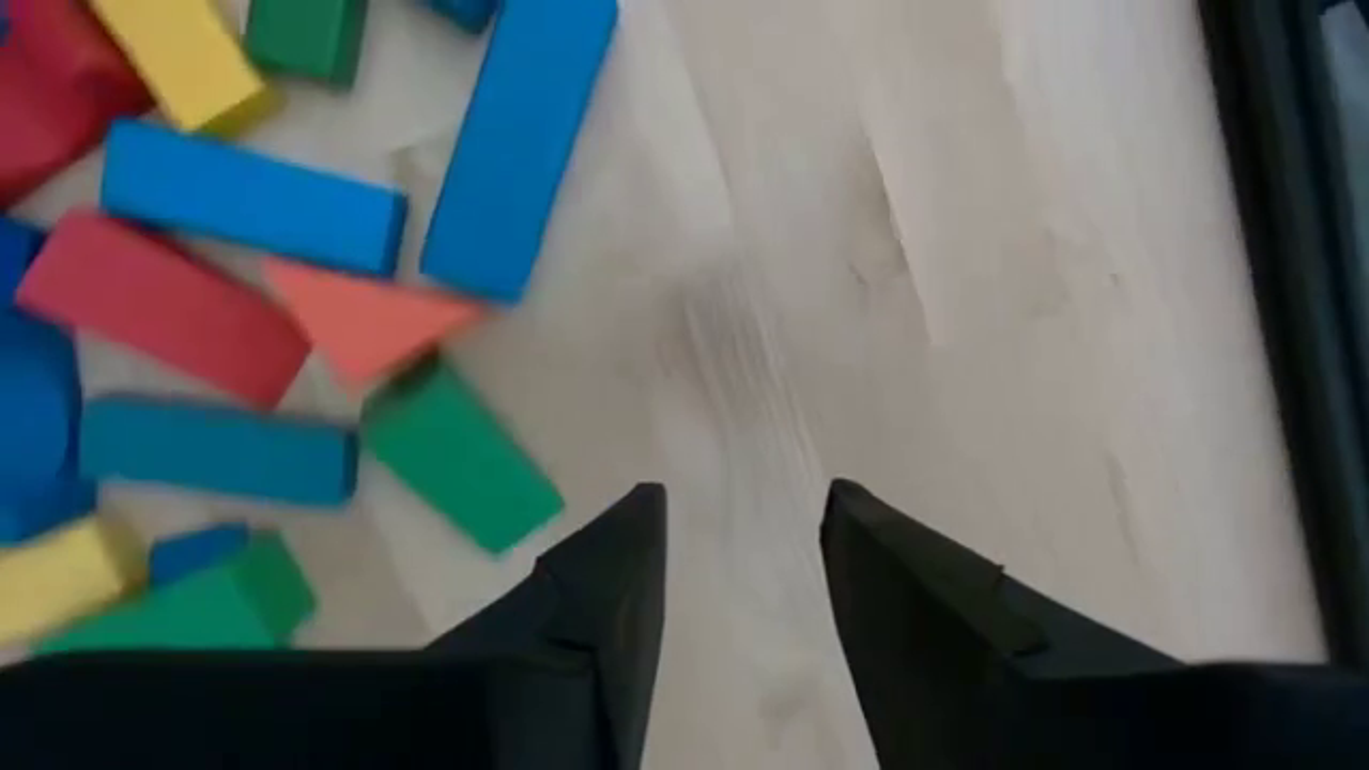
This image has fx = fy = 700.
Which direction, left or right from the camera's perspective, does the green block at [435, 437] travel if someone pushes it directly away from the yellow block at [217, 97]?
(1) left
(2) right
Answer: 2
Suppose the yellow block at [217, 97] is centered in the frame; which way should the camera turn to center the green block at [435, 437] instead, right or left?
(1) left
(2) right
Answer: 2
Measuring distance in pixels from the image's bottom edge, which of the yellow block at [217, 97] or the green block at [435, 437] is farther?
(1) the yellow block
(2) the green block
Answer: 1
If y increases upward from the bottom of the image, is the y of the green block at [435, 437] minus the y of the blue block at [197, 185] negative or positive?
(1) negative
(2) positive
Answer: 1
